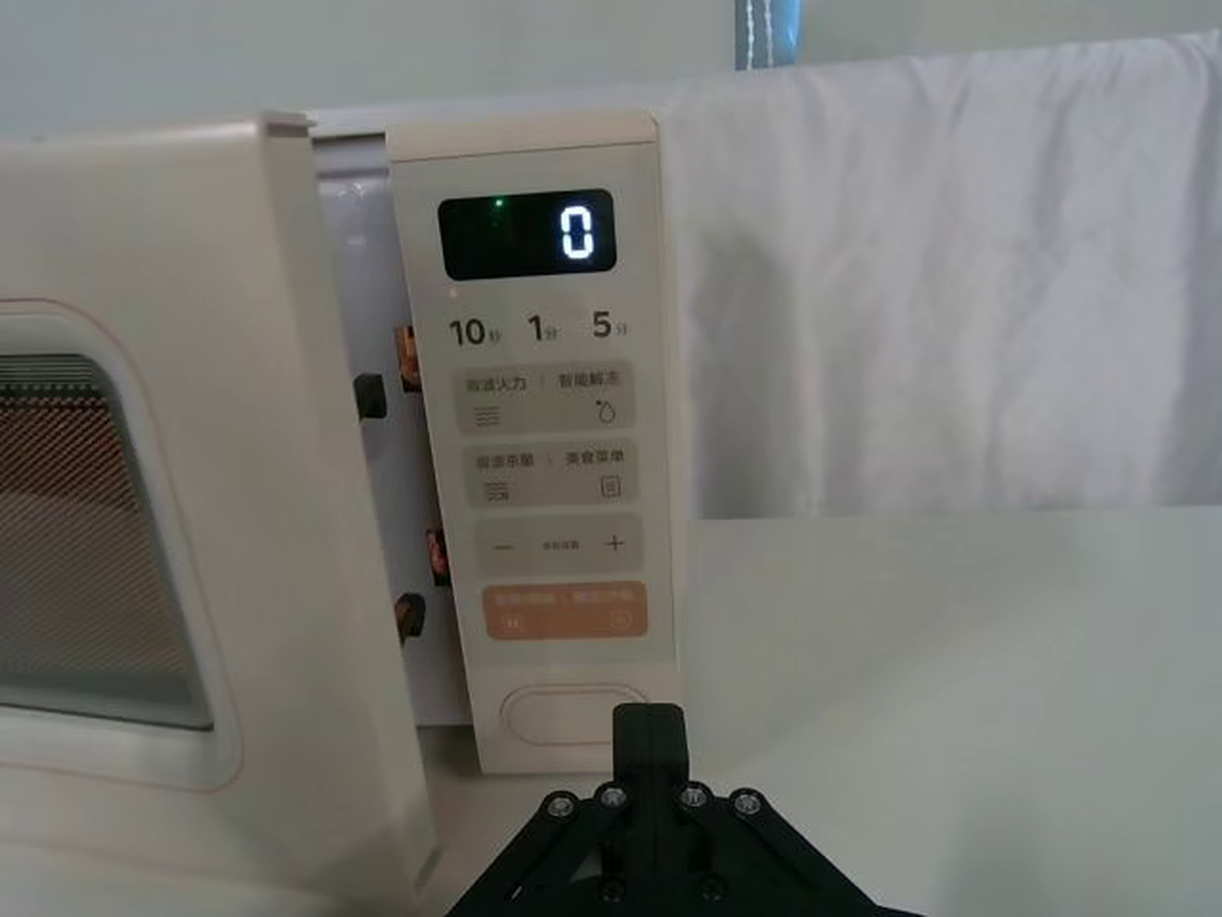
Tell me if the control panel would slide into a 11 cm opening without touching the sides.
Yes
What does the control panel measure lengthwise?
23.7 cm
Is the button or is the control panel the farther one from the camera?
The button
